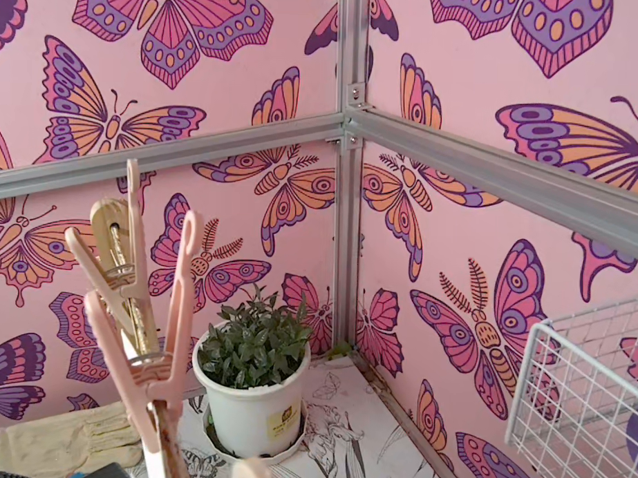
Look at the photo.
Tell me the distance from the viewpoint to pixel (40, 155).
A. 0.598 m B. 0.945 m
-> A.
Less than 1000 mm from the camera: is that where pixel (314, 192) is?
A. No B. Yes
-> B.
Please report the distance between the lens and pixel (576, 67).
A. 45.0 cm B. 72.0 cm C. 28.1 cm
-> A.
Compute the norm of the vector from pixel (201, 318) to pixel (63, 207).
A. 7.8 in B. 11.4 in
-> B.
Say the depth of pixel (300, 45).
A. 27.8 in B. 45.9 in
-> A.
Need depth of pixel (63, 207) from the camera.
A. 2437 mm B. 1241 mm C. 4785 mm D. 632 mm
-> D.
